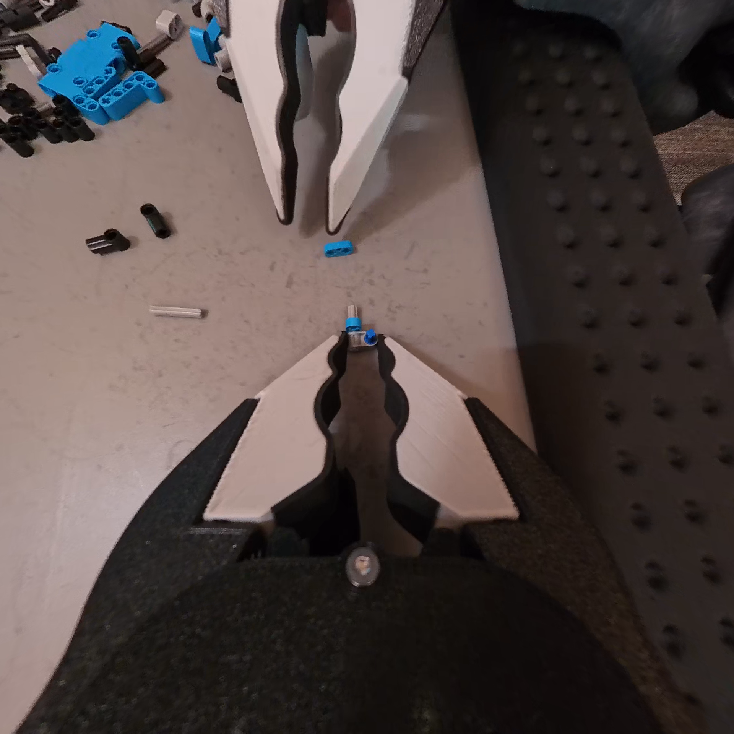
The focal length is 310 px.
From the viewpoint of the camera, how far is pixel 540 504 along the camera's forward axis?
0.215 ft

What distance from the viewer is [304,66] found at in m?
0.150

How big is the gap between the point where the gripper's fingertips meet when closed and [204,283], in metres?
0.087

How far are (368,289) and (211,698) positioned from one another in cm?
15.1

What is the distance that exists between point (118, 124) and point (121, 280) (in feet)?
0.322

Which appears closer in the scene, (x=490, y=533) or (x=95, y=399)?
(x=490, y=533)

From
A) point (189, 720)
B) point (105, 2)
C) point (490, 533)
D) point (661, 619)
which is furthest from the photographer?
point (105, 2)

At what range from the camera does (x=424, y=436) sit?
8.2 centimetres

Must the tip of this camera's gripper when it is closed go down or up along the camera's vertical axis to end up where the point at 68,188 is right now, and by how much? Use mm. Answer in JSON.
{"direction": "up", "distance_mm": 80}

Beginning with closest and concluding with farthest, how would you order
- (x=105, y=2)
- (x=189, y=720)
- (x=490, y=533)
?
1. (x=189, y=720)
2. (x=490, y=533)
3. (x=105, y=2)

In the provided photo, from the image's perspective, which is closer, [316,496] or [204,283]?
[316,496]

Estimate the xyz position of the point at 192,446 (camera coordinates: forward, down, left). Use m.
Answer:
(0.138, 0.036, 0.078)

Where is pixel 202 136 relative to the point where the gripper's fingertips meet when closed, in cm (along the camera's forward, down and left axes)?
(2.5, -11.9, 9.5)

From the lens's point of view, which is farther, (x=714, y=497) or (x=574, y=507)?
(x=714, y=497)

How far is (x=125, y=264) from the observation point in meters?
0.156

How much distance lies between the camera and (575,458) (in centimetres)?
13.5

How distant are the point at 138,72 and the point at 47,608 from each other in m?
0.267

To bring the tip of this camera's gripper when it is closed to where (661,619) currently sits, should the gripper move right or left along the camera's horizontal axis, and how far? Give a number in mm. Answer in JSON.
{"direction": "right", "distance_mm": 112}

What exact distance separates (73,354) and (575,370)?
232 mm

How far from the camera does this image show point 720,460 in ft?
0.441

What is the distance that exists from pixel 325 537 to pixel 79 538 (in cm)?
10.0

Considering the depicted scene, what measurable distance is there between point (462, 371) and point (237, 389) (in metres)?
0.111

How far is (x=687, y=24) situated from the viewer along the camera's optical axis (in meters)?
0.179

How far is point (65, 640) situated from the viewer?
4.63 inches

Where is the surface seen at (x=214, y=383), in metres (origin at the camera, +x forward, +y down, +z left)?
(0.146, 0.008, 0.072)

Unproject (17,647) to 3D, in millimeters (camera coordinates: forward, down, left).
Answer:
(116, 106, 131)

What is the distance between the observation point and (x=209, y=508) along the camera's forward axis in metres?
0.064
